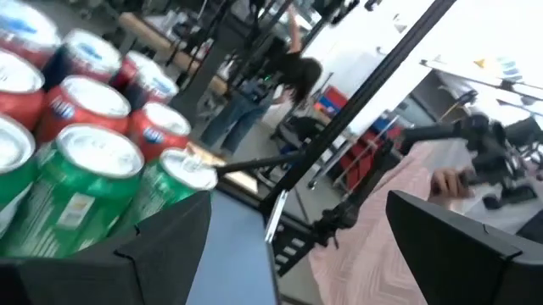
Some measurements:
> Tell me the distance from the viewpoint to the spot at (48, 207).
0.170 m
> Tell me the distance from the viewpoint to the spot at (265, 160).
0.824 m
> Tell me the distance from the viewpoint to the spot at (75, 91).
0.218 m
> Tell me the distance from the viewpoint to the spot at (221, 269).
0.603 m
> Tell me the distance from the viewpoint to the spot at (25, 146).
0.149 m
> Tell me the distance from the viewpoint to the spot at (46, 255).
0.186 m
